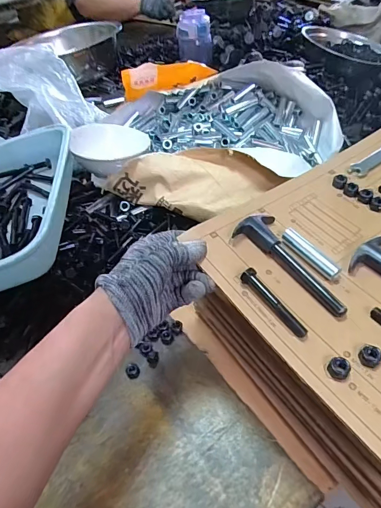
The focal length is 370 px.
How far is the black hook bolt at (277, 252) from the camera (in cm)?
35.7
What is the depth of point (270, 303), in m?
0.32
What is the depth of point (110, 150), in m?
0.62
